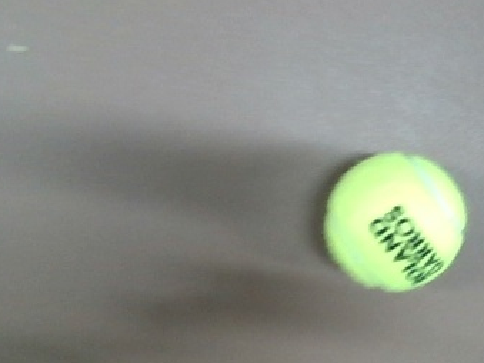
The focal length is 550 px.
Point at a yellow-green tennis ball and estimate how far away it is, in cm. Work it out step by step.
Location: (396, 215)
Opposite edges: (326, 209), (463, 234)
Size in the image = √((463 - 326)² + (234 - 209)²) = 139 px
Actual size ≈ 6.7 cm
Depth = focal length · actual size / size in the image = 550 · 6.7 / 139 = 26.5 cm
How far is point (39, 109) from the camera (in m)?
0.302
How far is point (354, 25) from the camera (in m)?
0.298
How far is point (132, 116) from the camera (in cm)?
30.3
